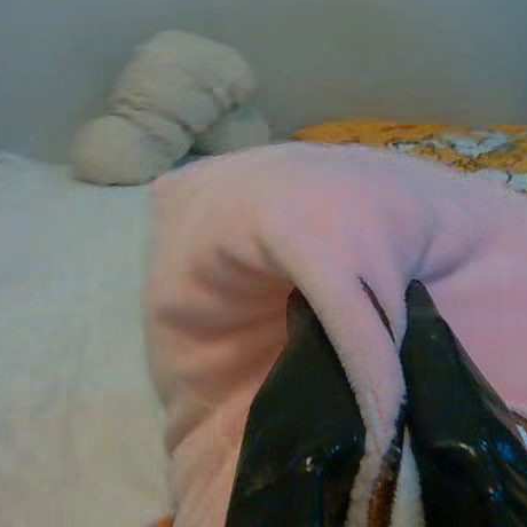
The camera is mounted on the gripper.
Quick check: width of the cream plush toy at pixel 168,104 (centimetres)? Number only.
23.8
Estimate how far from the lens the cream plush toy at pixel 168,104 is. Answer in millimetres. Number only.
943
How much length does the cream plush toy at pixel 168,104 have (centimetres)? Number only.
38.0
